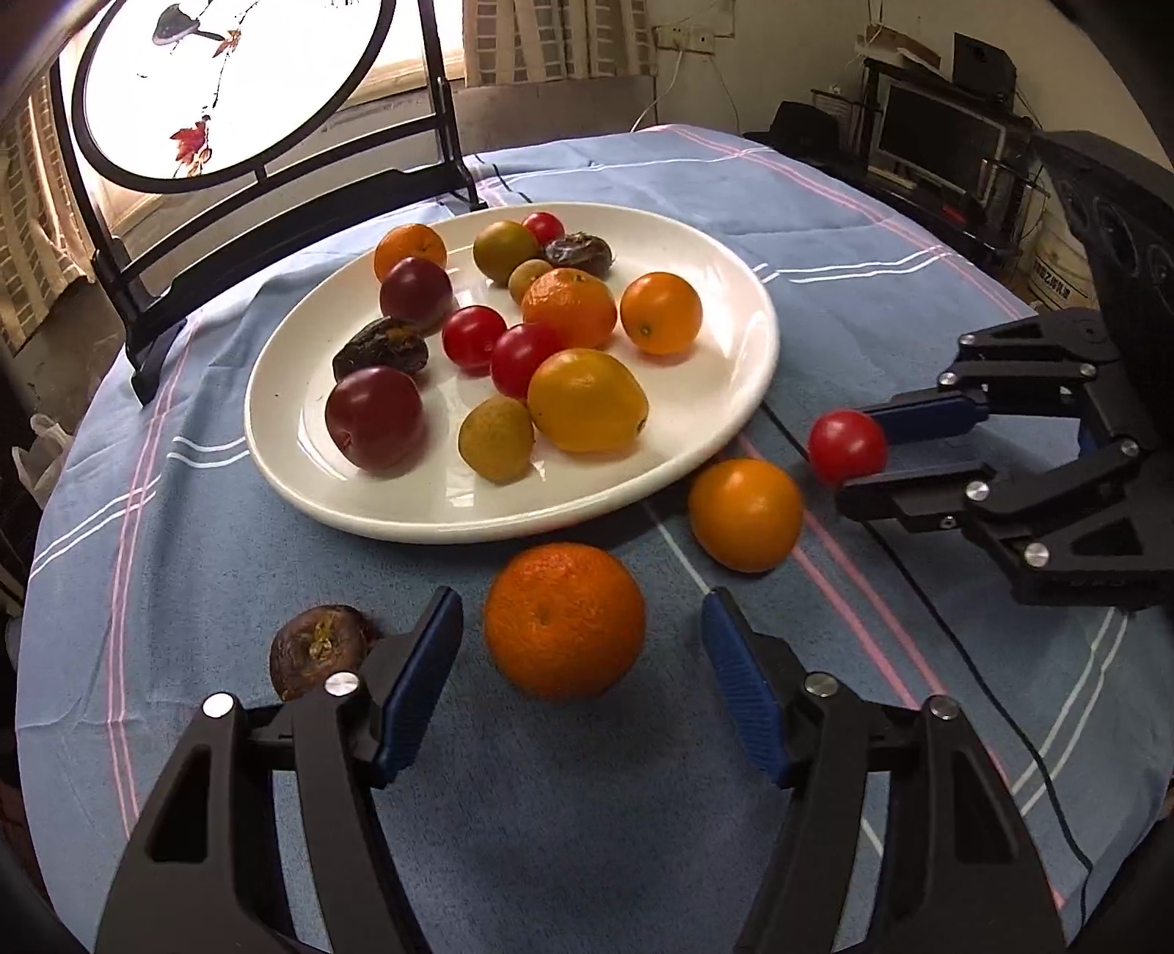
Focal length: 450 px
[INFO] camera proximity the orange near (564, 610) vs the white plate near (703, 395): The orange.
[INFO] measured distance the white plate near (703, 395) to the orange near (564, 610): 11.1 centimeters.
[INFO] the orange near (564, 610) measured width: 4.2 centimeters.
